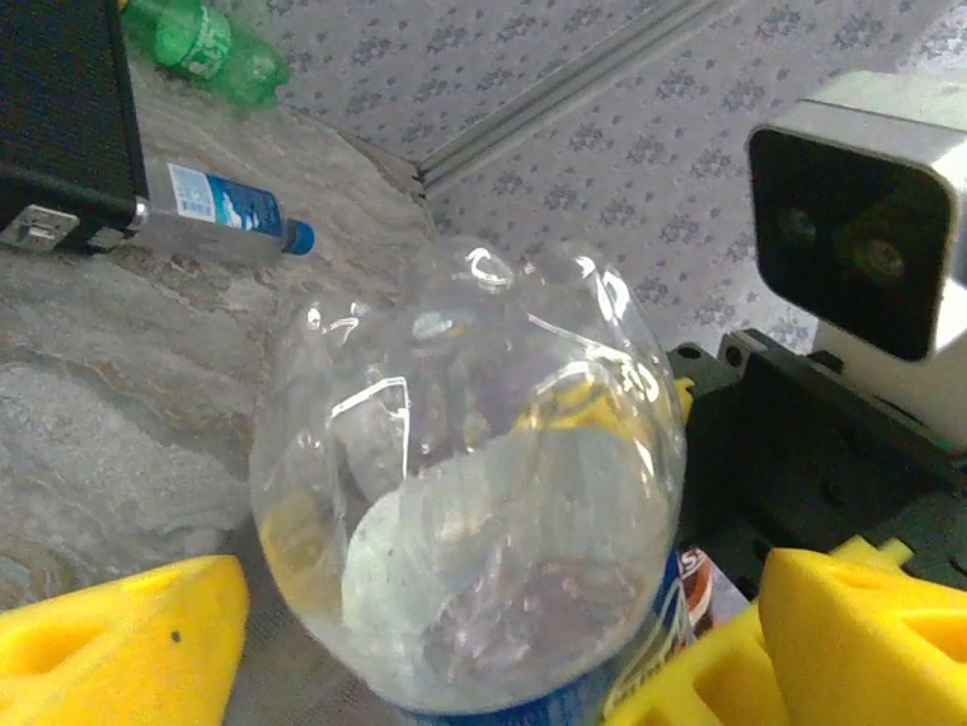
[request] Lining up with the black box at [61, 106] — what's the left/right and up/down move for the gripper?
Options: 25.4 cm to the left and 6.0 cm down | 25.4 cm to the right and 6.0 cm up | 25.4 cm to the left and 6.0 cm up | 25.4 cm to the right and 6.0 cm down
[reply] 25.4 cm to the left and 6.0 cm up
[request] Give me the side offset to the blue-capped bottle at [227, 204], measured from the fingertips.
Options: 20.0 cm to the left | 20.0 cm to the right
[reply] 20.0 cm to the left
